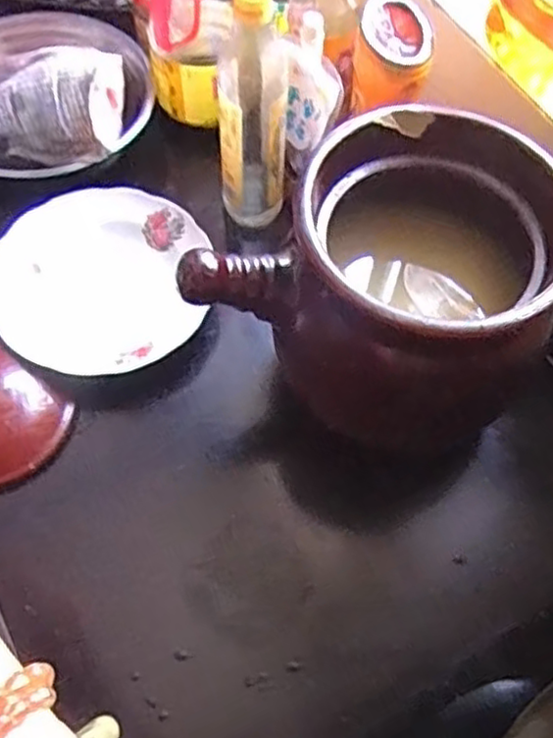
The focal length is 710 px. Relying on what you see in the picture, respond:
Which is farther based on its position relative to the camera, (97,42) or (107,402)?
(97,42)

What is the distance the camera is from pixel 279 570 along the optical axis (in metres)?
0.56

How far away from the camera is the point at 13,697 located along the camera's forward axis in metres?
0.30

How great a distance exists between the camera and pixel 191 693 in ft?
1.70

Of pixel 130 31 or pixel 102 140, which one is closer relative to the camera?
pixel 102 140

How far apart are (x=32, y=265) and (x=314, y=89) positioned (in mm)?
305

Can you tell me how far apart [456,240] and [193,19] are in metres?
0.33

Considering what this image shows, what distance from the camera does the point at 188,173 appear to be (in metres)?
0.82

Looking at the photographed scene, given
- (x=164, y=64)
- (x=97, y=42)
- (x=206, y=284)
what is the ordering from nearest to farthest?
(x=206, y=284), (x=164, y=64), (x=97, y=42)

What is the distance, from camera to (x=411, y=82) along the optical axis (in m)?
0.53

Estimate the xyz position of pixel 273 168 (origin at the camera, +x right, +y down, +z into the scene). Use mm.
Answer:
(-2, -185, 660)

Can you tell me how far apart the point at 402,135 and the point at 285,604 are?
0.36 meters

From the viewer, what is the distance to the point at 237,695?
20.37 inches

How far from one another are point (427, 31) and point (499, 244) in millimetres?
192

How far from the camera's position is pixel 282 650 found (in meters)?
0.53

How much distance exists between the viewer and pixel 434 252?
0.65 m

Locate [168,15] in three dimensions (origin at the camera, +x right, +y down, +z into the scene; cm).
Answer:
(-10.1, -33.3, 68.4)

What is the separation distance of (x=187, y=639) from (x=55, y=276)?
356 millimetres

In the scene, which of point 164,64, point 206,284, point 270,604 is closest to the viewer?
point 206,284

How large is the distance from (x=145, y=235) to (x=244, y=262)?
0.24 m

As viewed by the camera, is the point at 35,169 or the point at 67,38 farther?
the point at 67,38

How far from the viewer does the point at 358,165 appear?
1.672 feet

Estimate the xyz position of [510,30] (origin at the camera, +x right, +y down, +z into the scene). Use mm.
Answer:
(195, -281, 592)
